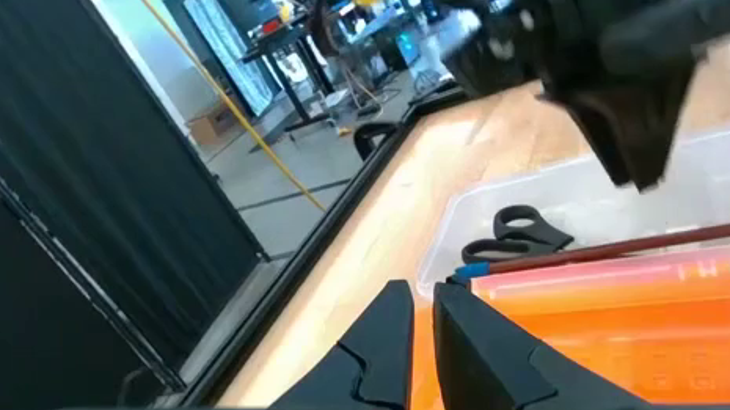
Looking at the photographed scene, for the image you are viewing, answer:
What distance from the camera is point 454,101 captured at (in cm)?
74.8

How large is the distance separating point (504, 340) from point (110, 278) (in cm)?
197.7

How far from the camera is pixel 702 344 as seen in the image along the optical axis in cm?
24.7

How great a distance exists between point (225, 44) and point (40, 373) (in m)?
3.181

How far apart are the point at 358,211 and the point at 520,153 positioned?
0.192 metres

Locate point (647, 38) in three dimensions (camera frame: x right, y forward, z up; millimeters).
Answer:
(106, 188, 62)

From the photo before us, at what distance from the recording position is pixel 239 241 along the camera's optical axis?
96.86 inches

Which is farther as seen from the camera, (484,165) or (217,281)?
(217,281)

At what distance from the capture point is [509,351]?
0.073m

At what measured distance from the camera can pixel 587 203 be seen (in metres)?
0.383

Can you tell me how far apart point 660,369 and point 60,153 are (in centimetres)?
198.9

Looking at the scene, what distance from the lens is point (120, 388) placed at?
1693 mm

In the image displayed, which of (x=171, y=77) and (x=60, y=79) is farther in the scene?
(x=171, y=77)

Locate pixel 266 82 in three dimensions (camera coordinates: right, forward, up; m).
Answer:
(-0.836, 4.314, 1.035)

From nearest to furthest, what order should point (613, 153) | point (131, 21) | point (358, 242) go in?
point (613, 153) → point (358, 242) → point (131, 21)

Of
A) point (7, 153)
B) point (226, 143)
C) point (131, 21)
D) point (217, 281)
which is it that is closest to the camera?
point (7, 153)

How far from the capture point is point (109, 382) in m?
1.663

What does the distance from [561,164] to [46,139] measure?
187.4cm

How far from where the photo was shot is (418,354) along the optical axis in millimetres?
328

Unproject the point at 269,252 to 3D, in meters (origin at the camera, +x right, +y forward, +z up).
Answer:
(-0.483, 2.576, -0.238)

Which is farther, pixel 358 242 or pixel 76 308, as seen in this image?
pixel 76 308

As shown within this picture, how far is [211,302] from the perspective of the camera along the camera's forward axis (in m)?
2.166

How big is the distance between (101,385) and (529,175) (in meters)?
1.695
